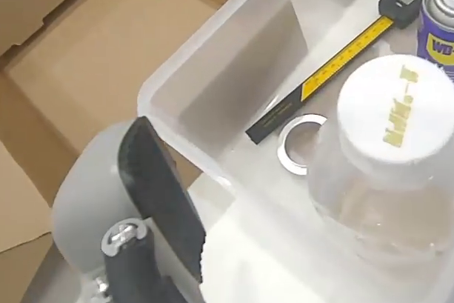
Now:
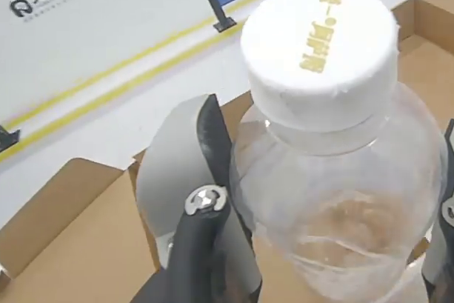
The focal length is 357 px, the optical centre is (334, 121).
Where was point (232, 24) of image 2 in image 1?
out of view
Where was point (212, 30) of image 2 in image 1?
out of view
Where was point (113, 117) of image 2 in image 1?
out of view
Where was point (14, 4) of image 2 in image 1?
out of view
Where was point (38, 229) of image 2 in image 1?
out of view
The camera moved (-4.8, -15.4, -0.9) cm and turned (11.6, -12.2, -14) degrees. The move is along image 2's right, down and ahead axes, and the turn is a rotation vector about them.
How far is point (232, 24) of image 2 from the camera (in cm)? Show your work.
Match in image 1: out of view, so can't triangulate
Depth by eye ~ 232.5 cm
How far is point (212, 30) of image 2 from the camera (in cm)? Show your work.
Match in image 1: out of view, so can't triangulate
Depth by eye ~ 231.7 cm
